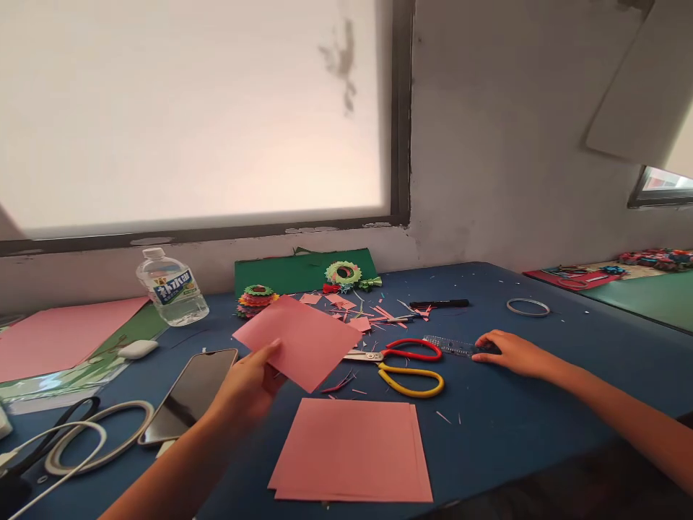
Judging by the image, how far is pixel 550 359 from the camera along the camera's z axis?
11.74 inches

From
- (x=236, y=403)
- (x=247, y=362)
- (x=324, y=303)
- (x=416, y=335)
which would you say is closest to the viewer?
(x=236, y=403)

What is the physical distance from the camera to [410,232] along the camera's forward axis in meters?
0.778

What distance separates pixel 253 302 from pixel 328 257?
27.3 cm

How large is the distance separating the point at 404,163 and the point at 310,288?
560 millimetres

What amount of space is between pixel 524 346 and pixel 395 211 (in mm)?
577

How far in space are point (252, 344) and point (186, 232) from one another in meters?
0.536

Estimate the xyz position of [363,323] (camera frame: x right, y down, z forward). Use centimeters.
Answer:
(3.8, 17.9, 49.5)

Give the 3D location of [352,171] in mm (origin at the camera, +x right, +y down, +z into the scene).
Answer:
(19, -337, 663)

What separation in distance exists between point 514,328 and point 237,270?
0.712 m

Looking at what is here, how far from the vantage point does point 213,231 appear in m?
0.686

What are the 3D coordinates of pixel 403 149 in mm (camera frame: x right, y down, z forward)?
(164, -425, 653)

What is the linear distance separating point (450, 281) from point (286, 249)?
509 millimetres

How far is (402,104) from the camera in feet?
1.937

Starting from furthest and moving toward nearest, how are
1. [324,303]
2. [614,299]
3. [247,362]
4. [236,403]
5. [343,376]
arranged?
[614,299] → [324,303] → [343,376] → [247,362] → [236,403]

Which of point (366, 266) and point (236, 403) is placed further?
point (366, 266)

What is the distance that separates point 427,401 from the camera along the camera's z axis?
0.317 m

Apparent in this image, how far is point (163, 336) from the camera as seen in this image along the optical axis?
52.5 cm

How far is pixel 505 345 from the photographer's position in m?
0.343

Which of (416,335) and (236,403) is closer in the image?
(236,403)

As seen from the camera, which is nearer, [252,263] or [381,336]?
[381,336]

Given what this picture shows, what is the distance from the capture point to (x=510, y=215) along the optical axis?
2.754 ft

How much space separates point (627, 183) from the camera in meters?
0.863
